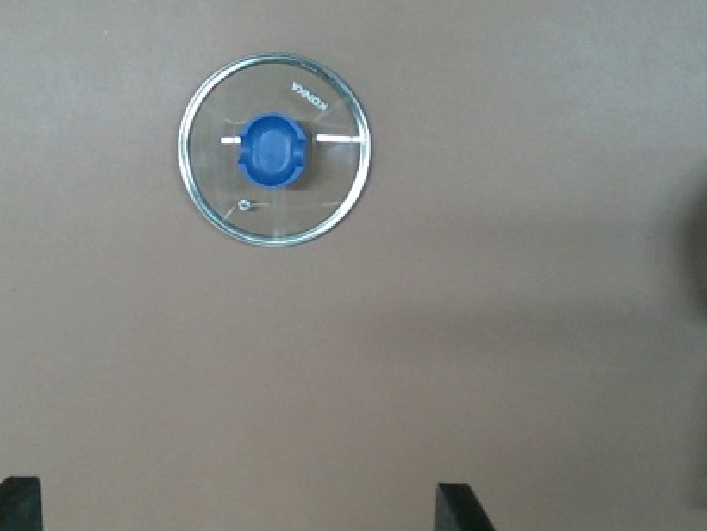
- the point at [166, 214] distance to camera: 61 cm
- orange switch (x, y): Orange switch not visible
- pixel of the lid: [276, 152]
